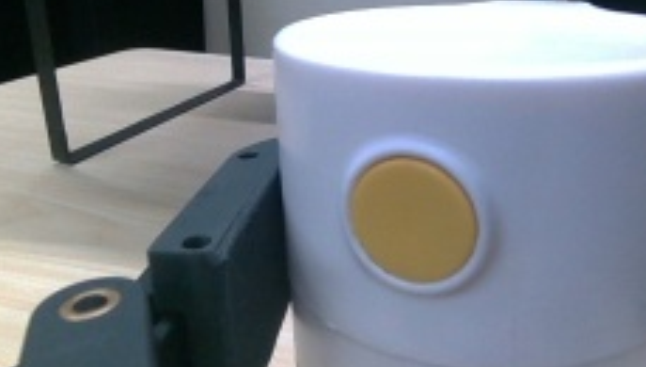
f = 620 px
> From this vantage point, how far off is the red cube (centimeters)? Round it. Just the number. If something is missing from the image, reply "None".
None
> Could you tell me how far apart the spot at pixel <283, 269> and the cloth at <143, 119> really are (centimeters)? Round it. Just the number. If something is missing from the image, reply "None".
None
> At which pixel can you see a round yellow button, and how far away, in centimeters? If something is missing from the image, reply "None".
<413, 218>, 7cm
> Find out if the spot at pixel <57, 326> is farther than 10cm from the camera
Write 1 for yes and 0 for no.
0
